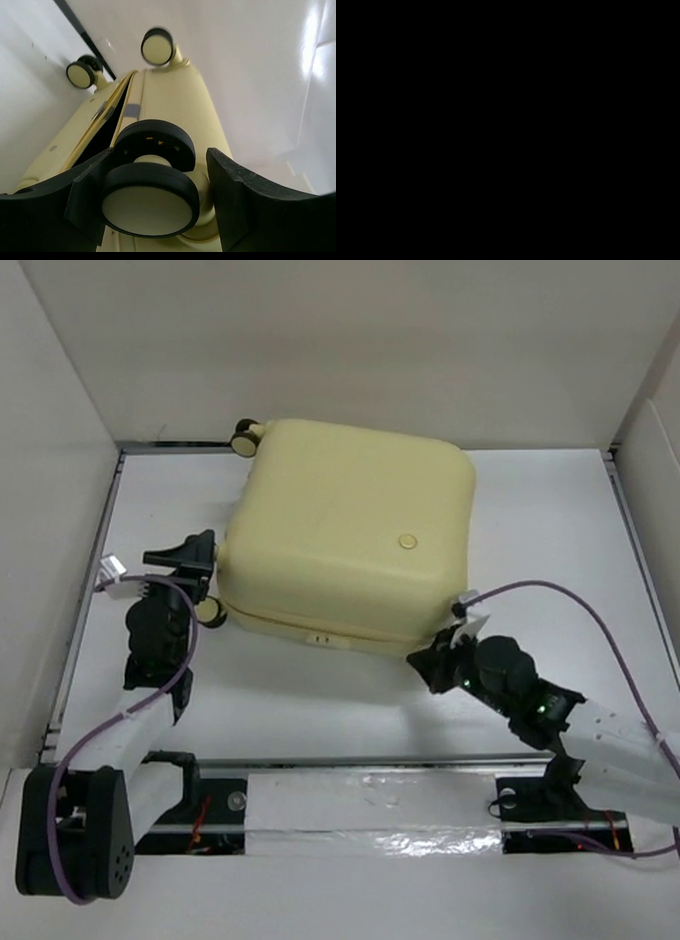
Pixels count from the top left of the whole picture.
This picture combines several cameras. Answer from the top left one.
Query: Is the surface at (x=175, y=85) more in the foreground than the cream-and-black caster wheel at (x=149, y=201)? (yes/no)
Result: No
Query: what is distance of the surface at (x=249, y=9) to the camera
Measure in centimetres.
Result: 49.9
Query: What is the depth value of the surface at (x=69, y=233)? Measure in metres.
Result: 0.076
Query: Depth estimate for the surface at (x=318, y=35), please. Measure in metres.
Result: 0.552
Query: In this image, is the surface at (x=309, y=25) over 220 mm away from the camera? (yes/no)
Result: Yes
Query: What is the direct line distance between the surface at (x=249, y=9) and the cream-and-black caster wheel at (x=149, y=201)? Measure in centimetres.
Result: 56.2
